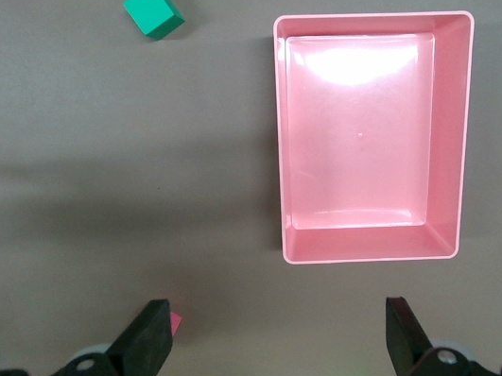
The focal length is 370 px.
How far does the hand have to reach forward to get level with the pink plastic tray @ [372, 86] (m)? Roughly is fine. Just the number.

0.40

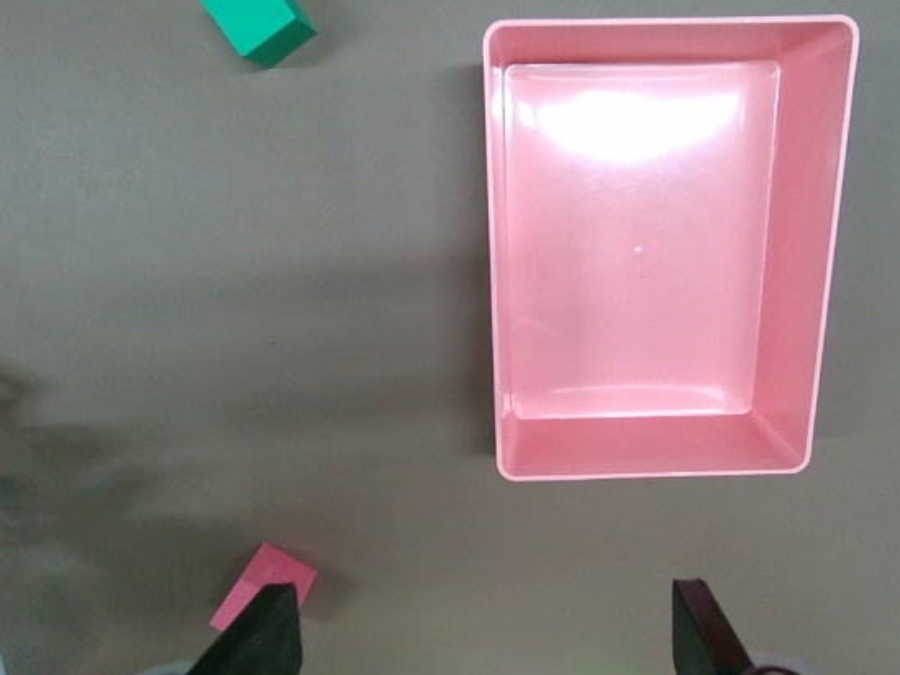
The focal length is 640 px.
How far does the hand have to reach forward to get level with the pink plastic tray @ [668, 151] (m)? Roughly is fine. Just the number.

0.37

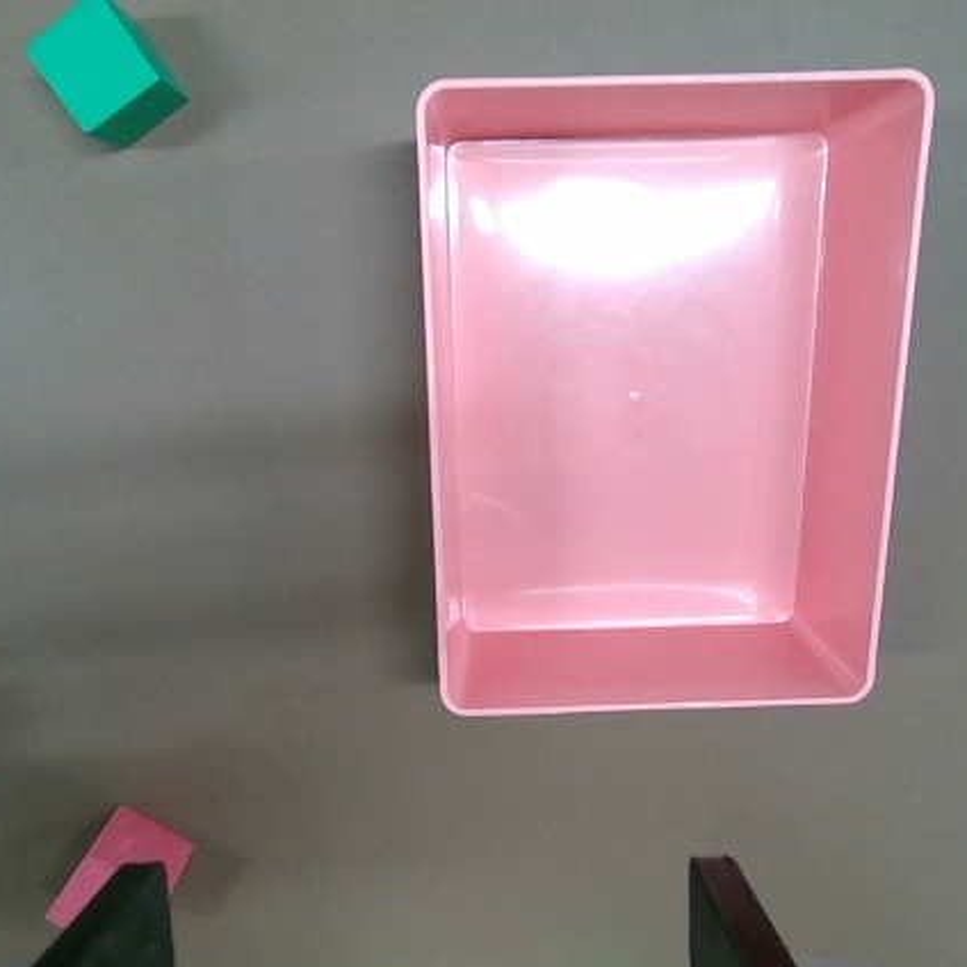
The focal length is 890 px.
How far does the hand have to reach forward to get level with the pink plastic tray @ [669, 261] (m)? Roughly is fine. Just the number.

0.38

